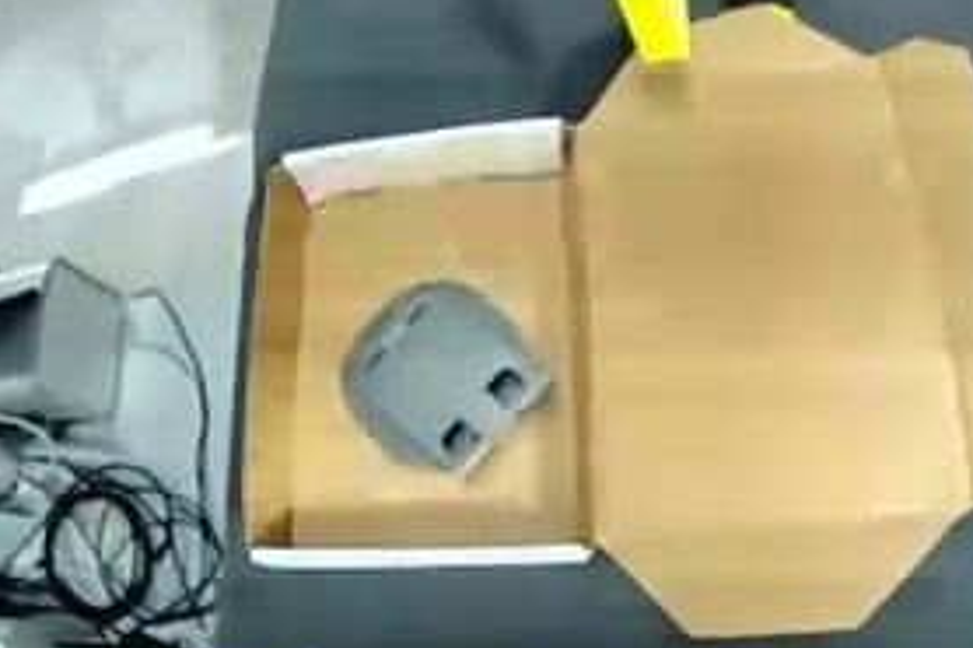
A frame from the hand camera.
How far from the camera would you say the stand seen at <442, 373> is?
About 13 in.
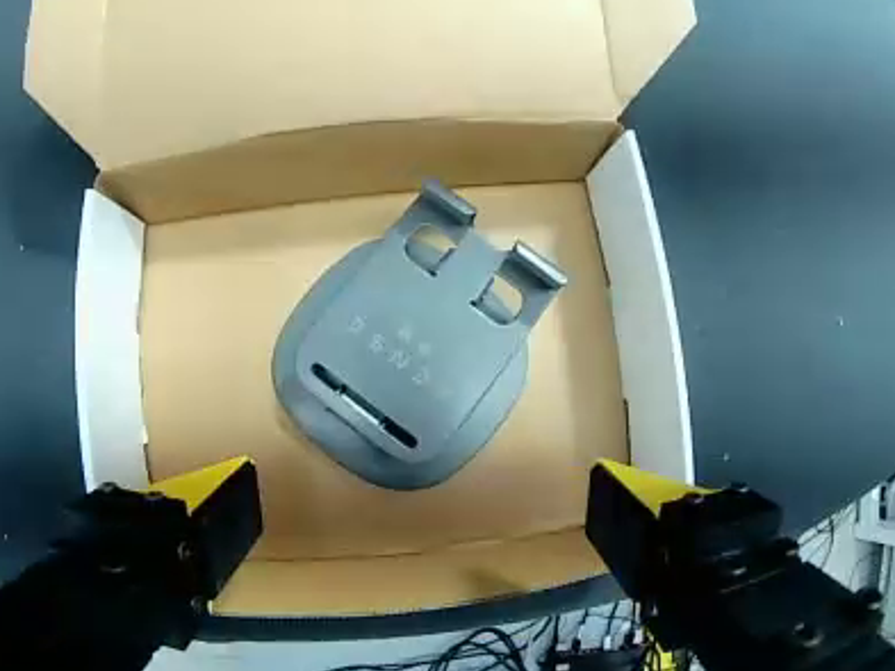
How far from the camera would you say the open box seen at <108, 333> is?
About 6 in.
